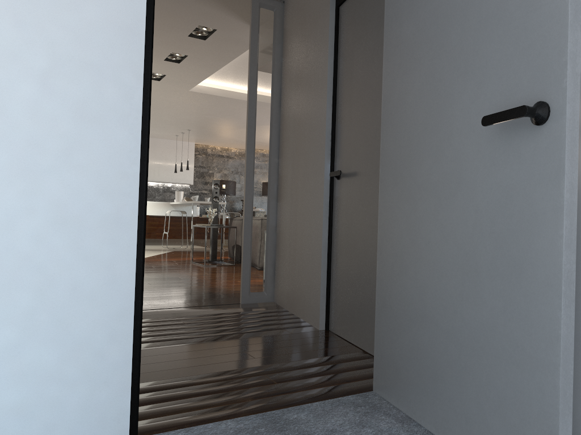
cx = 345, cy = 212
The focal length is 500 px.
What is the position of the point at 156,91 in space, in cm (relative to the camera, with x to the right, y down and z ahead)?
(-276, -177, 730)

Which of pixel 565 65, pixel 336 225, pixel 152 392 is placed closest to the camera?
pixel 565 65

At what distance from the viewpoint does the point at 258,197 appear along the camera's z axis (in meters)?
4.05

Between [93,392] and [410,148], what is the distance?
1265 mm

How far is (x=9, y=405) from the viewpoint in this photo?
1295mm

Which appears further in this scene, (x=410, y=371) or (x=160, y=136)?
(x=160, y=136)

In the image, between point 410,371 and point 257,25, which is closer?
point 410,371

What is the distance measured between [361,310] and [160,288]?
2.68 metres

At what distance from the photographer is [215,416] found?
5.59ft

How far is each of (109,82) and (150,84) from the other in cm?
12

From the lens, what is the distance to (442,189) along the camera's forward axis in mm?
1614

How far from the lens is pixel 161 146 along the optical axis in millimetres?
11765

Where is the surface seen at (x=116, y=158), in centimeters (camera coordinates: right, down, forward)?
(-66, -15, 143)

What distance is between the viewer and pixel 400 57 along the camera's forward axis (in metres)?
1.90

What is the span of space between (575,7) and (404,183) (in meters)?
0.83

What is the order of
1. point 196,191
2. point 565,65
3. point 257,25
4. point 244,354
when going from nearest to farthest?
point 565,65 < point 244,354 < point 257,25 < point 196,191

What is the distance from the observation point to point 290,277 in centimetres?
371

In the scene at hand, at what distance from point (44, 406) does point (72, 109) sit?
0.81 metres

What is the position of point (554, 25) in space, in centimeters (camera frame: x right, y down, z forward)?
(51, -45, 121)

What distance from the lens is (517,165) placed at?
1307 mm

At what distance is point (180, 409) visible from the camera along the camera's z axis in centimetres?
175

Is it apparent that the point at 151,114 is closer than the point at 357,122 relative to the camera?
No

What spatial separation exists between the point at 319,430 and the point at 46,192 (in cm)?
108
